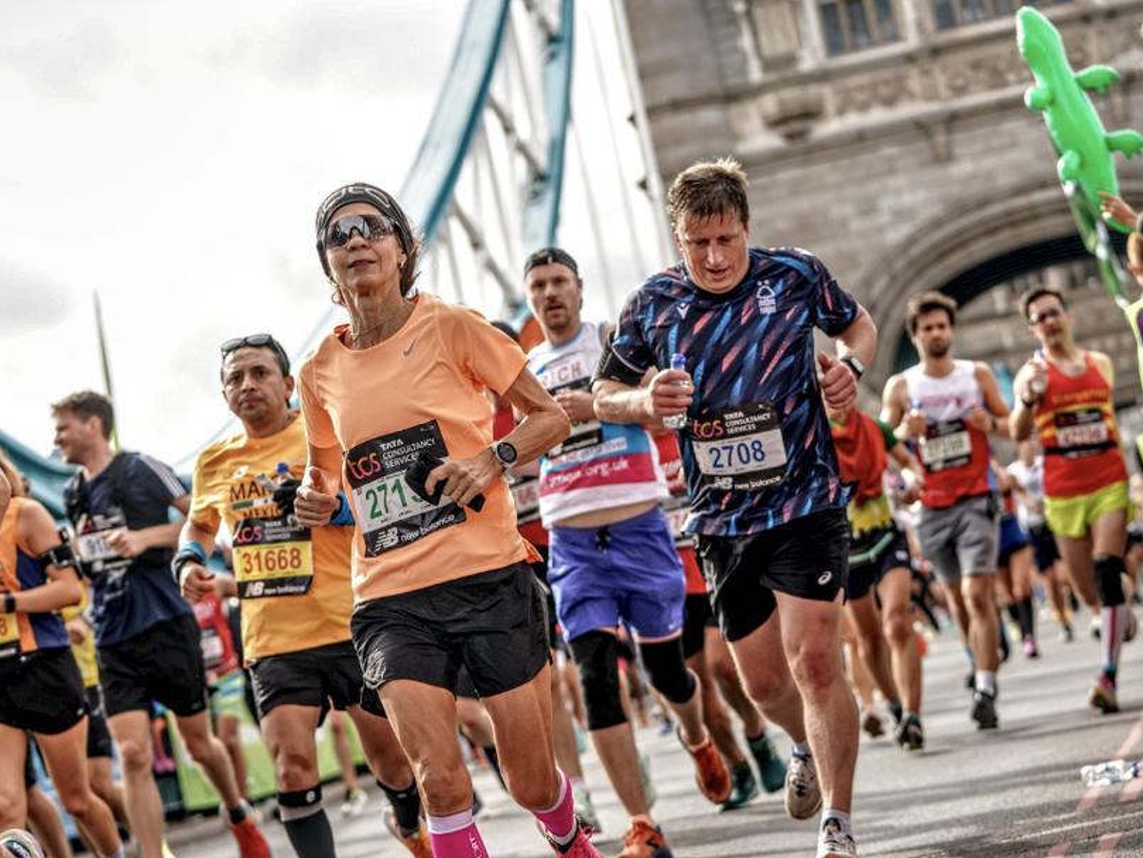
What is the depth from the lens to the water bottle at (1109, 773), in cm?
637.9
